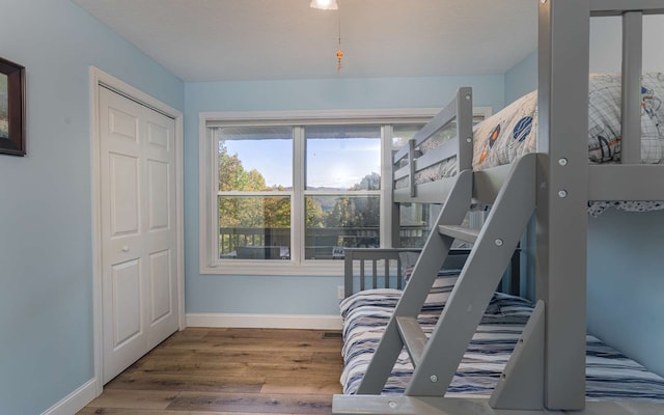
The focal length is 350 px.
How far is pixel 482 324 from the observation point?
1978mm

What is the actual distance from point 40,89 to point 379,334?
83.3 inches

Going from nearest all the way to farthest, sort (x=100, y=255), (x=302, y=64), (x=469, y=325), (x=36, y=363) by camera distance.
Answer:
(x=469, y=325)
(x=36, y=363)
(x=100, y=255)
(x=302, y=64)

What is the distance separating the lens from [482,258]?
2.53 ft

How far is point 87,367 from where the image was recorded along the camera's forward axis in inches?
84.0

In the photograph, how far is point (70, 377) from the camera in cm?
199

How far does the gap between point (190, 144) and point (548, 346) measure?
3272 mm

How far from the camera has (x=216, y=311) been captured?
11.0 feet

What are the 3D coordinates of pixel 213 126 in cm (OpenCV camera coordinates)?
(-111, -76, 332)

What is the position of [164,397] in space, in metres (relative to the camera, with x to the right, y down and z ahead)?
(-1.02, 1.16, 2.16)

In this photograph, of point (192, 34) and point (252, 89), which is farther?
point (252, 89)

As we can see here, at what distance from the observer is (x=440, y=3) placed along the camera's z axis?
2.04 m

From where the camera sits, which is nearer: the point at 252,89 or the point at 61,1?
the point at 61,1

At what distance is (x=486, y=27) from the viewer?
2.31 meters

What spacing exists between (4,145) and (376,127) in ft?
8.63

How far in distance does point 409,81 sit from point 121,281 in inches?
111

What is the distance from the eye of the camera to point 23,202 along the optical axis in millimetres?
1695

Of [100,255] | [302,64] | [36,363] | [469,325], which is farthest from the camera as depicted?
[302,64]

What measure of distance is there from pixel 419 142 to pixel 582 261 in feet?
5.25

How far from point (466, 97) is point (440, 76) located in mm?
1923

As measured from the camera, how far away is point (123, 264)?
2494mm

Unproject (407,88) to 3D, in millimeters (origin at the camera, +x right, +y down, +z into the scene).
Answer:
(680, -1074, 3199)

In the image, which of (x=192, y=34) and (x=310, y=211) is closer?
(x=192, y=34)
